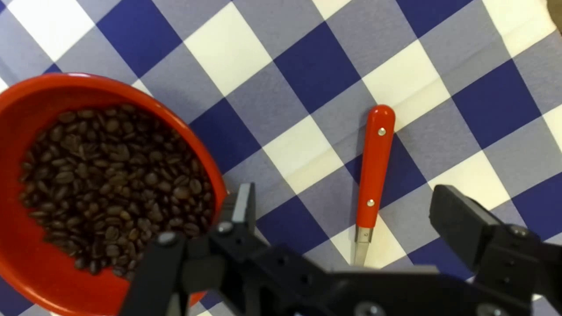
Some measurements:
The distance between the lens and the red bowl is 22.6 cm.
The distance between the lens and the red handle is 21.0 cm.
The estimated distance from the red bowl at <73, 293> to the red handle at <381, 117> is 24.4 cm.
Side to side, the width of the red handle is about 1.6 cm.
The length of the red handle is about 8.9 cm.
